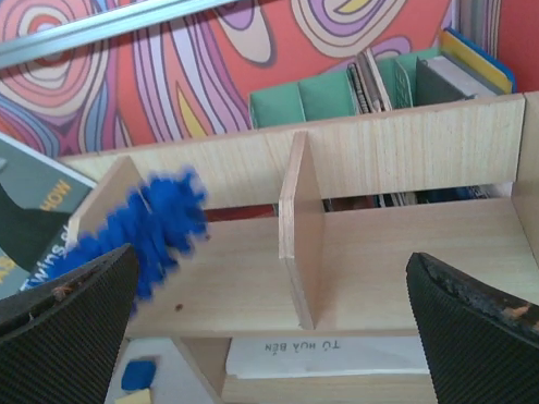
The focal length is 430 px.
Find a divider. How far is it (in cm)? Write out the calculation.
Position in the image: (301, 208)
Opposite edges: (301, 131), (301, 327)
Size in pixels = 327 - 131 = 196 px
Real size ≈ 16.9 cm
Distance from the camera = focal length · real size / size in pixels = 430 · 16.9 / 196 = 37.1 cm
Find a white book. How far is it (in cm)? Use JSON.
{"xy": [254, 358], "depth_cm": 48.2}
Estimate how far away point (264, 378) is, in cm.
47.1
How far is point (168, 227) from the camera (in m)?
0.265
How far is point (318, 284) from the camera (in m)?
0.385
